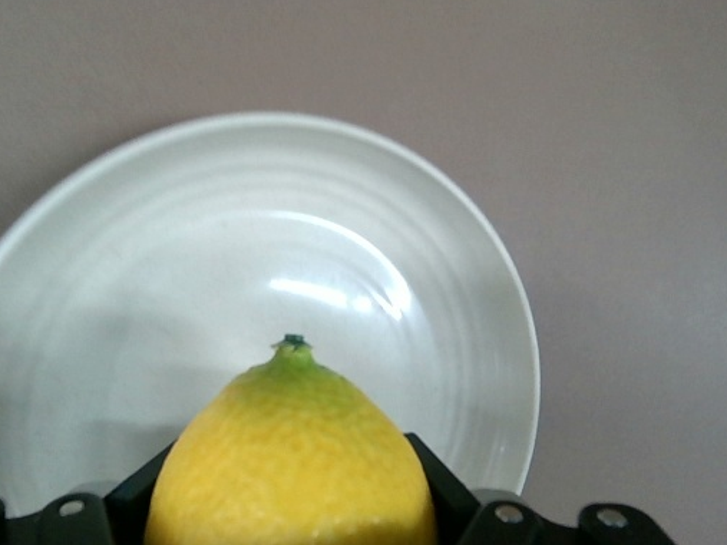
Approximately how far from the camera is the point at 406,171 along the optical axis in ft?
0.606

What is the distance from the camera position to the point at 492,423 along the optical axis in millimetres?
212

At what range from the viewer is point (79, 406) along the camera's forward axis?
164 mm

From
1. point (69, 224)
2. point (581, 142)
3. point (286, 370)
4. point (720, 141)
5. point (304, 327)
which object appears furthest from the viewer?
point (720, 141)

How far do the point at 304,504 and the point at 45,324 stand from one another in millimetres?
104

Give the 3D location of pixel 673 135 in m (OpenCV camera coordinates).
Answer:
(0.146, -0.065, 0.266)

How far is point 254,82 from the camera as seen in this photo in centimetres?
18.5

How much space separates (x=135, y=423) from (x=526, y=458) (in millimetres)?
139

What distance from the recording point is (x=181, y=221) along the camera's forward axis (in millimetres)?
168

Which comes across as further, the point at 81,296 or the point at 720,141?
the point at 720,141

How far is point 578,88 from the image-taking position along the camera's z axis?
24.0cm

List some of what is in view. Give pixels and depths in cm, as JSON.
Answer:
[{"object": "lemon", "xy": [291, 472], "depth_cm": 10.1}]

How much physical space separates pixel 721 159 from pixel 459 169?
0.153 m

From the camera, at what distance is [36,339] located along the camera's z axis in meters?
0.156

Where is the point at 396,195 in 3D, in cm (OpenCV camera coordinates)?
(1.1, -2.6, 18.9)

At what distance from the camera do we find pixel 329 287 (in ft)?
0.631

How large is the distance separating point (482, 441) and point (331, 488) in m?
0.125

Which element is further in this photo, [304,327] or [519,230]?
[519,230]
